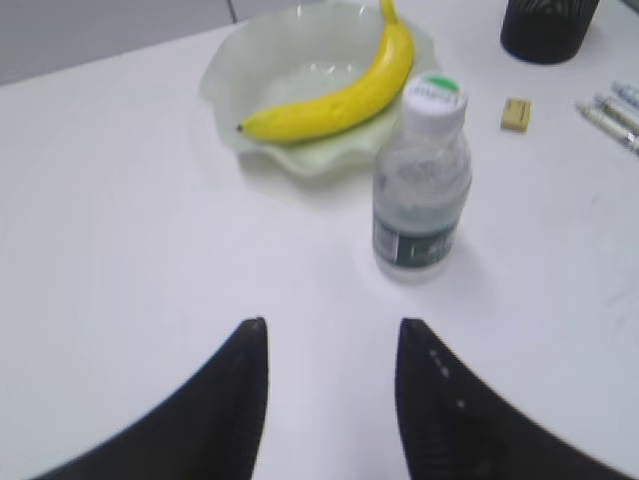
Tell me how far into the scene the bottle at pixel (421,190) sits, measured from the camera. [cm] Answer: 27.2 centimetres.
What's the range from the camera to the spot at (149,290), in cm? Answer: 38.9 centimetres.
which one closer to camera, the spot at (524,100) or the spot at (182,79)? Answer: The spot at (524,100).
